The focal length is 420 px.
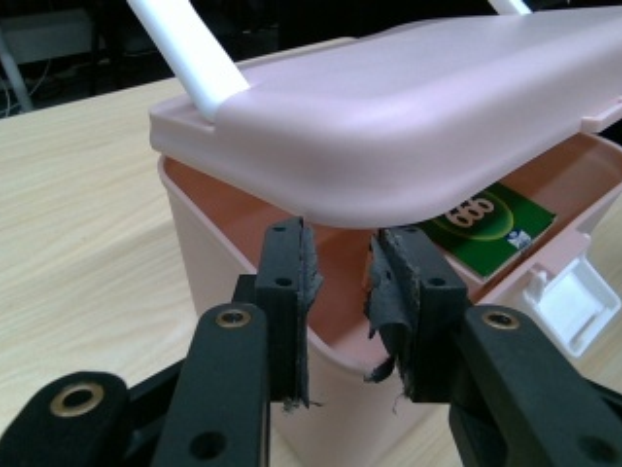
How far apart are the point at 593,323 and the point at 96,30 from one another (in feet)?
4.726

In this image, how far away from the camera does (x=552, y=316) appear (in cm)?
16.9

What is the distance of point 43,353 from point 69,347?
0.048 ft

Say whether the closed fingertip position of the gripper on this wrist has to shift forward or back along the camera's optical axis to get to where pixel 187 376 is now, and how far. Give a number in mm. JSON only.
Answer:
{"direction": "back", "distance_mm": 56}

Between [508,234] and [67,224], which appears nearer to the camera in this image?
[508,234]

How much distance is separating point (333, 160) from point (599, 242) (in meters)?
0.366

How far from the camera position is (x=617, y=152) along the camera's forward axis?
0.768 feet

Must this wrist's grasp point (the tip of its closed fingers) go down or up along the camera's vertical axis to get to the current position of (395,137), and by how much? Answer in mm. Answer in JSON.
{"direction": "up", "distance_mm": 30}

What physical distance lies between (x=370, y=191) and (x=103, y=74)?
6.887 feet

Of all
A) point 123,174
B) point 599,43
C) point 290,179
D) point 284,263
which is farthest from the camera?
point 123,174

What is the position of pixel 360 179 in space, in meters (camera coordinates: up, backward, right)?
(0.012, -0.099, 0.011)

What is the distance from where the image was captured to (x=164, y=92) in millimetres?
530

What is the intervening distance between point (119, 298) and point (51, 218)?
0.116m

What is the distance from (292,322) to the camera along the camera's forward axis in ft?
0.250

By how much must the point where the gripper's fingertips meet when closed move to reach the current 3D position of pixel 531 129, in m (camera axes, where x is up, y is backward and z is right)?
(0.042, -0.028, 0.066)

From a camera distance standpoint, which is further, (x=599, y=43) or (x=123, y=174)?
(x=123, y=174)

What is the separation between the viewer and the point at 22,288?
0.974 ft

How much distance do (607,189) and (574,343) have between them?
0.397ft

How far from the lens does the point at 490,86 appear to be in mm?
121

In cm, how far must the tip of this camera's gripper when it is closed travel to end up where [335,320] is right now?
18.0

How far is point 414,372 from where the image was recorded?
0.260 feet

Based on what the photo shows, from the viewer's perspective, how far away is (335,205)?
104 mm

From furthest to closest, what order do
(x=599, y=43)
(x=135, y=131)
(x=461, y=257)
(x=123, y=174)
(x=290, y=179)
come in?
1. (x=135, y=131)
2. (x=123, y=174)
3. (x=461, y=257)
4. (x=599, y=43)
5. (x=290, y=179)

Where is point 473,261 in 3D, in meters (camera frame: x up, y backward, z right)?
(-0.015, -0.229, 0.088)

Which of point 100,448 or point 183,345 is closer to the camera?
point 100,448

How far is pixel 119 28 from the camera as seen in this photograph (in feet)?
3.941

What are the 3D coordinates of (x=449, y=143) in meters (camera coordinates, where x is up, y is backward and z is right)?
(0.023, -0.106, 0.035)
